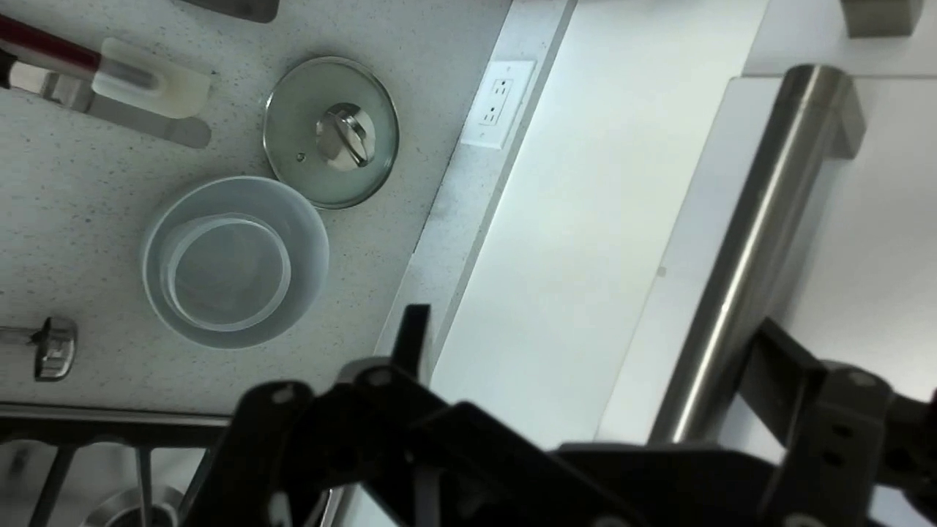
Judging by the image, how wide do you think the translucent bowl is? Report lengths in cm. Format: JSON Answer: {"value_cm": 18.3}
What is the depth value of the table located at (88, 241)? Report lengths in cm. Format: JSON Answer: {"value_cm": 49.6}
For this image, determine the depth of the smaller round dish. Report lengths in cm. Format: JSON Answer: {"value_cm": 55.1}
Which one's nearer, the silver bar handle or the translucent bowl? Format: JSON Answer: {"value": "silver bar handle"}
